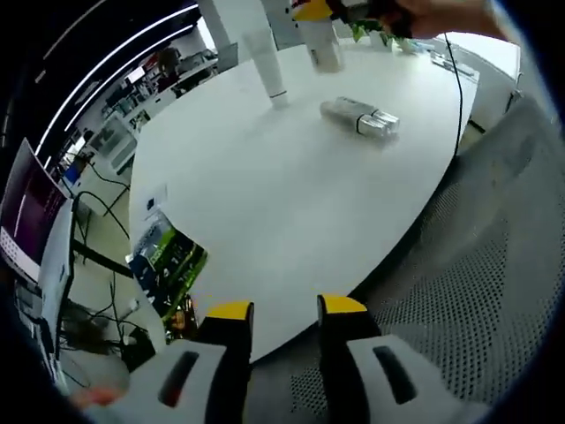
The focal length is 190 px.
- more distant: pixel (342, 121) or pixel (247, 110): pixel (247, 110)
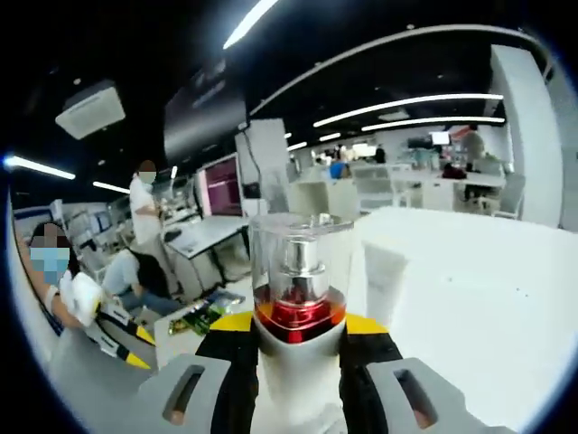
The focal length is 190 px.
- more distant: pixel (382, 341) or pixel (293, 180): pixel (293, 180)
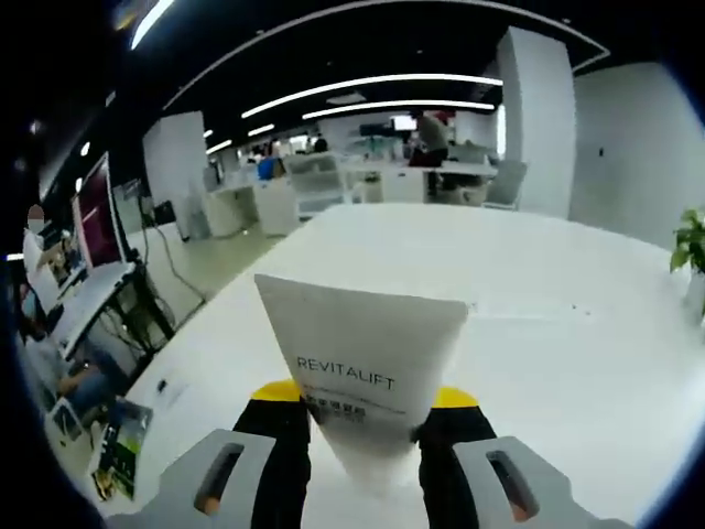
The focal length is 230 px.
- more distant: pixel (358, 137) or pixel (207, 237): pixel (358, 137)
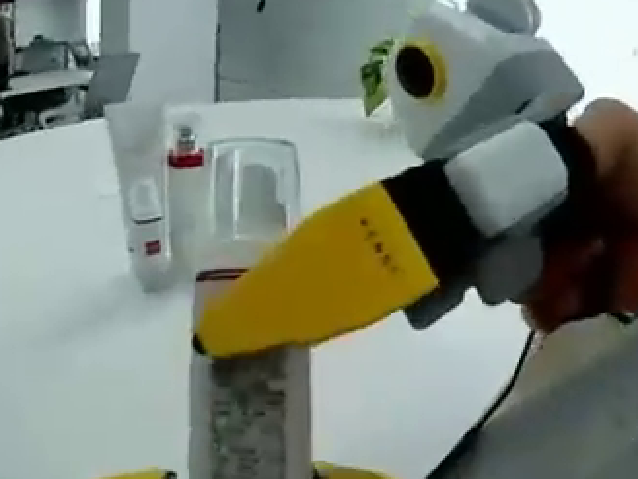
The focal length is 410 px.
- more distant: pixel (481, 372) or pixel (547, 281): pixel (481, 372)
